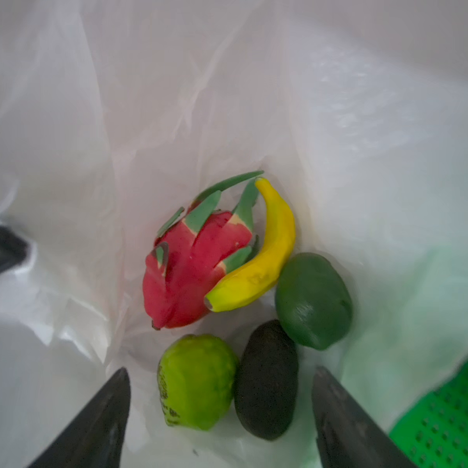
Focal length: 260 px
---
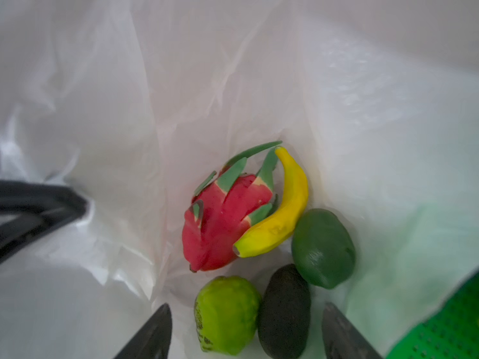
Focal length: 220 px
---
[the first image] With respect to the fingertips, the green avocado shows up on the right side of the frame.
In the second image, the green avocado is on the right.
